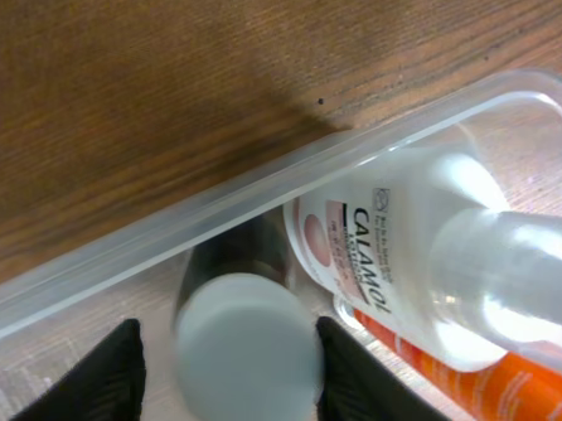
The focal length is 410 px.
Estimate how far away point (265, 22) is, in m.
0.190
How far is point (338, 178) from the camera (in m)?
0.140
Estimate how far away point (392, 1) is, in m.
0.199
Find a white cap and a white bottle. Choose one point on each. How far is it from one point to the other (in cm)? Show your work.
White cap: at (248, 363), depth ≈ 8.1 cm
White bottle: at (405, 240), depth ≈ 10.6 cm
Gap in the image plane ≈ 4.7 cm
Depth gap = 10.6 - 8.1 = 2.5 cm
Distance = sqrt(gap in the image plane^2 + depth gap^2) = sqrt(4.7^2 + 2.5^2) = 5.3 cm
